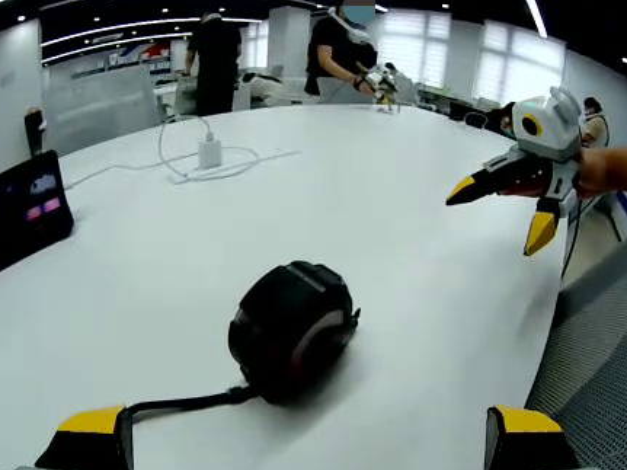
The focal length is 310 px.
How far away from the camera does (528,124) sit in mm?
261

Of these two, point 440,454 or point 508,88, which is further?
point 508,88

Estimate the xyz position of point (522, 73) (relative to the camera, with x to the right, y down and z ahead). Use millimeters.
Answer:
(3215, -2654, 3518)

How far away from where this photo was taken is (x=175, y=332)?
9.43 inches

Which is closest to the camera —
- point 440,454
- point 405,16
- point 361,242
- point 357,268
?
point 440,454

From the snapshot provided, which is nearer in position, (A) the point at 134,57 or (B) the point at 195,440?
(B) the point at 195,440

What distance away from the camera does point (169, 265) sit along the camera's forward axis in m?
0.318

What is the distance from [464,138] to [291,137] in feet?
2.559

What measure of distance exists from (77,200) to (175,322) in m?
0.422

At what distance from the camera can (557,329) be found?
0.301 metres

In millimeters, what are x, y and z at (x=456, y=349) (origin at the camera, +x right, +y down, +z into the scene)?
(128, 100, 240)

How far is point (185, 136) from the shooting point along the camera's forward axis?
2.724 feet

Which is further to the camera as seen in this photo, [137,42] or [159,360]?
[137,42]

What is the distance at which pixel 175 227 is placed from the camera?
38.7 cm

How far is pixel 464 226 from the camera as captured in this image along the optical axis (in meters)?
0.443

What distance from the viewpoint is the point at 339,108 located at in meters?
1.396

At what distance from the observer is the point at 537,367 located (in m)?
0.217

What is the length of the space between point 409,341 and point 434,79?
5.800 metres

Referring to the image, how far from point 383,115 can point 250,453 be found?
1.416 metres

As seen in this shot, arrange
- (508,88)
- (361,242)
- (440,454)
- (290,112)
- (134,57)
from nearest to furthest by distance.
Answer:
(440,454) → (361,242) → (290,112) → (508,88) → (134,57)

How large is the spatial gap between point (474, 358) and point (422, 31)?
20.171ft

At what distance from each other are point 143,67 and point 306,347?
48.26 inches

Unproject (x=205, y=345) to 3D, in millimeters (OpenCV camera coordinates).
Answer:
(-89, 89, 231)
